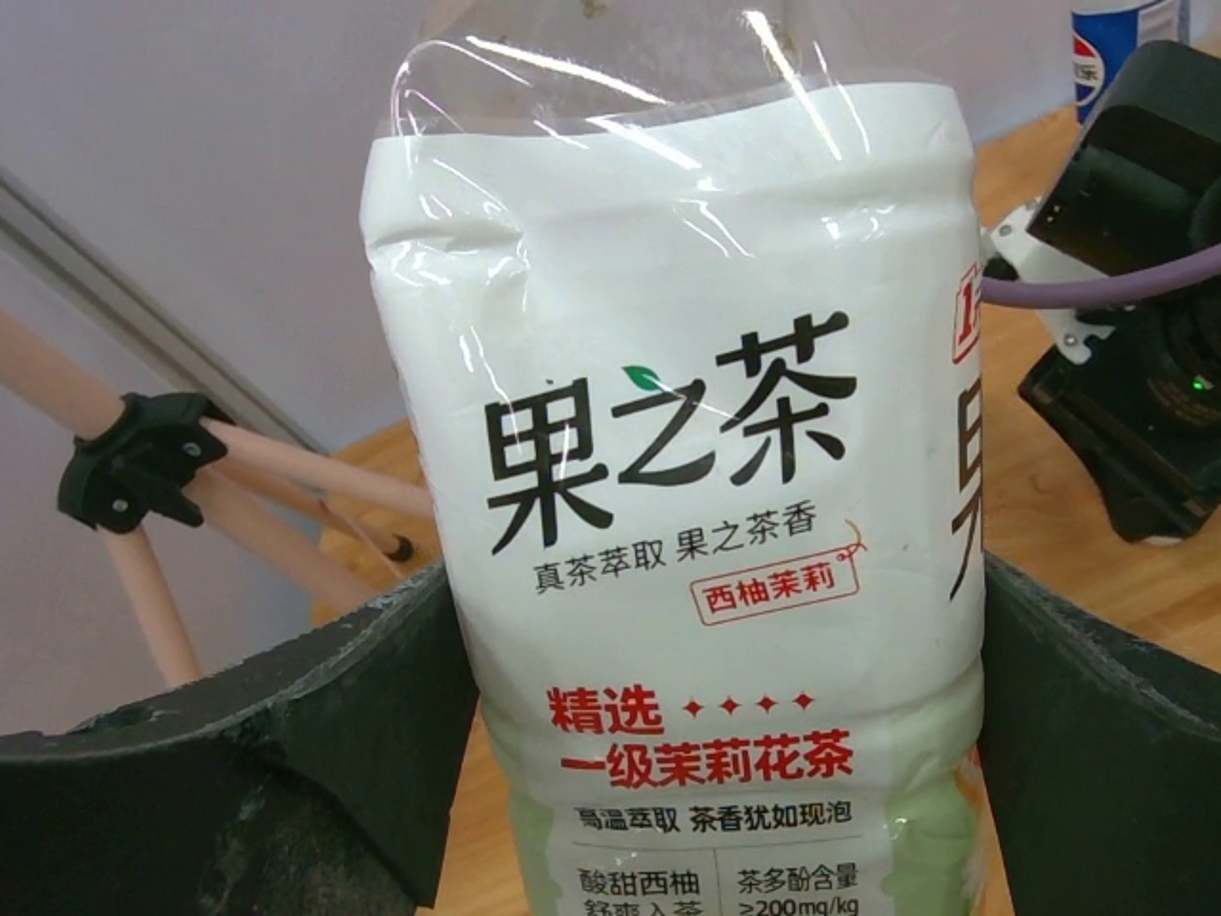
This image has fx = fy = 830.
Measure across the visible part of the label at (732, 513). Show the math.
Actual size: about 7.1 cm
Endpoints: (443, 536), (979, 494)
Size in the image = sqrt((979 - 443)^2 + (536 - 494)^2) = 538 px
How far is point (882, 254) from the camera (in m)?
0.093
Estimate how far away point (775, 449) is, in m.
0.099
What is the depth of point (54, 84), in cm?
53.0
